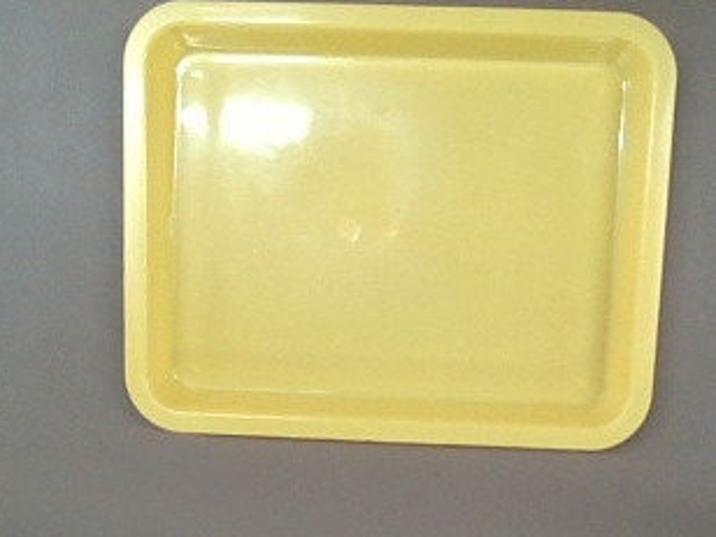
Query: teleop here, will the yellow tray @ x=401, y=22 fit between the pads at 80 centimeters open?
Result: Yes
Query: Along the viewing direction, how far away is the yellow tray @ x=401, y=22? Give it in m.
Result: 0.545
